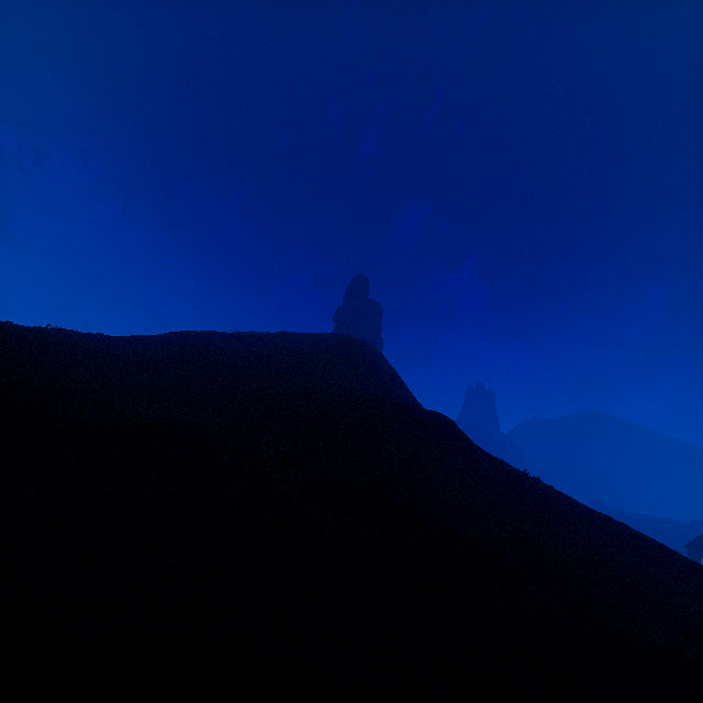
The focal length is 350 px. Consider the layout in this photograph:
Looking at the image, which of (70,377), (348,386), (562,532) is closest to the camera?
(70,377)

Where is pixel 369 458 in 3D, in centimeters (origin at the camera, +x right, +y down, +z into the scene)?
(106, 626, 2055)

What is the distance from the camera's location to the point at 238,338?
4344 centimetres

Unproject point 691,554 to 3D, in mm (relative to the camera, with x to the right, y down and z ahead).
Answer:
(62384, 37188, 64500)

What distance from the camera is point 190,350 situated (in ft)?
114

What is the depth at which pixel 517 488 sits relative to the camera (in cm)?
2605

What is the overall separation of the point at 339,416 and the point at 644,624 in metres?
17.4

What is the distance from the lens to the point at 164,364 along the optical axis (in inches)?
1119

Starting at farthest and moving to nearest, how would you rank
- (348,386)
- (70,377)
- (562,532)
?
(348,386) → (562,532) → (70,377)

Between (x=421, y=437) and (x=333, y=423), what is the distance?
7.25 metres

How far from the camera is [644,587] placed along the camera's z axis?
60.0ft

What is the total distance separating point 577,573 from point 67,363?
1226 inches

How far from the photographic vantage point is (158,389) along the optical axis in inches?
965

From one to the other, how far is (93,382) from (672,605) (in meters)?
33.9

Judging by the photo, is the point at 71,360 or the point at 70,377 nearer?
the point at 70,377

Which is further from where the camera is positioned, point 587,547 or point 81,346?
point 81,346

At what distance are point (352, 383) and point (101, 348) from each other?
22.4 m

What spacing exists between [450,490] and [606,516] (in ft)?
45.9

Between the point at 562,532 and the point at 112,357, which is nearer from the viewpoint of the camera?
the point at 562,532

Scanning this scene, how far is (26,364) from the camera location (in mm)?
19000

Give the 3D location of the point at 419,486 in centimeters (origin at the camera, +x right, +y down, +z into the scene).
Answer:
(400, 797, 2081)

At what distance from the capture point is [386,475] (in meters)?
19.8

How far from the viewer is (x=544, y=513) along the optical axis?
78.9ft
